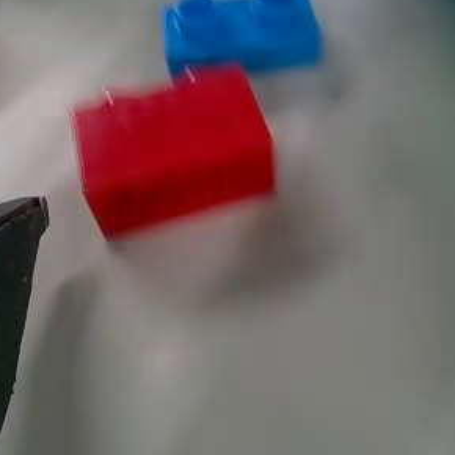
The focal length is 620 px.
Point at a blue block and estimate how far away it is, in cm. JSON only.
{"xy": [265, 29], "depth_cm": 12.8}
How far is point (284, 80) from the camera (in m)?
0.131
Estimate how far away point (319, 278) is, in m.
0.105
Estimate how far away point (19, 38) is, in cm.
14.7
